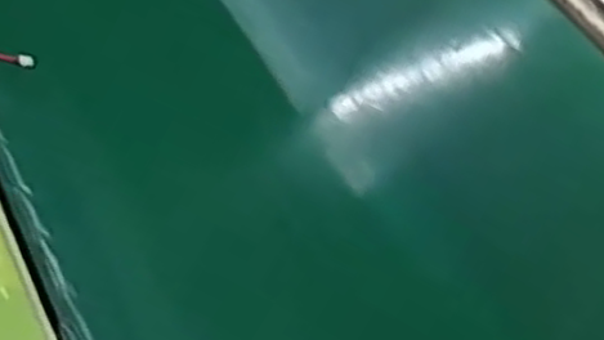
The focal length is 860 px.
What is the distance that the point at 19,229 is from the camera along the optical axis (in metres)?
0.484

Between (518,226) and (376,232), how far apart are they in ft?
0.439

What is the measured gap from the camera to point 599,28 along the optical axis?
60.1cm

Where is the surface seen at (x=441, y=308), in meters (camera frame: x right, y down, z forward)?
(0.122, 0.121, 0.756)

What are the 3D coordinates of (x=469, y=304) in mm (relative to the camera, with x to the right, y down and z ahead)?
(147, 118, 756)

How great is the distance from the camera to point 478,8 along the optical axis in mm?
1022

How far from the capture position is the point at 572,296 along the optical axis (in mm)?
740

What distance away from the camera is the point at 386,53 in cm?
107.4

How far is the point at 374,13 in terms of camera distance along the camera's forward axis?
3.401 ft

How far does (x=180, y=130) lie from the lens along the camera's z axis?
34.27 inches

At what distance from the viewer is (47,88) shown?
0.774 metres

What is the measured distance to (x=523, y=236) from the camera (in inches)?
29.93

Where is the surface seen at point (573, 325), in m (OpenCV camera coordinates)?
(0.233, 0.133, 0.738)
